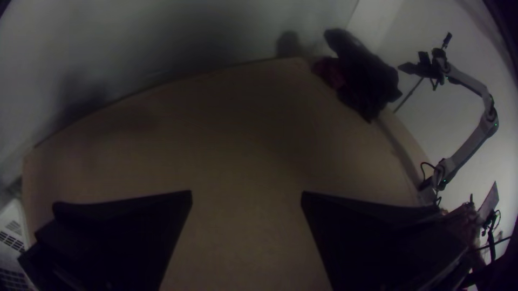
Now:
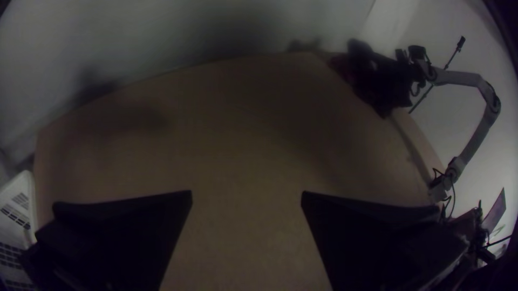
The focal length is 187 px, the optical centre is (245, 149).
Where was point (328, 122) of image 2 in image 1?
[313, 132]
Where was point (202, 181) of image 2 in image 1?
hidden
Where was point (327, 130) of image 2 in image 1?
[312, 141]
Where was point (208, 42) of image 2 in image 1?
[187, 52]
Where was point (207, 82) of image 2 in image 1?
[187, 98]
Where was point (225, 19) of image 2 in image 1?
[204, 27]
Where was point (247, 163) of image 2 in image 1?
[231, 183]
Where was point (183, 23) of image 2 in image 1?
[160, 34]
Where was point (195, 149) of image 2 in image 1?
[177, 172]
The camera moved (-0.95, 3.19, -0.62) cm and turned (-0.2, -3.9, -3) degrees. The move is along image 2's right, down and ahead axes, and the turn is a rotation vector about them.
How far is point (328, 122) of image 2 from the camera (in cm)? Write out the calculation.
In image 1: (313, 132)
Lens distortion: too large to triangulate
Depth by eye ≈ 40.5 cm
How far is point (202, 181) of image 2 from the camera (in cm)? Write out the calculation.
In image 1: hidden, so can't triangulate
Depth by eye ≈ 28.0 cm
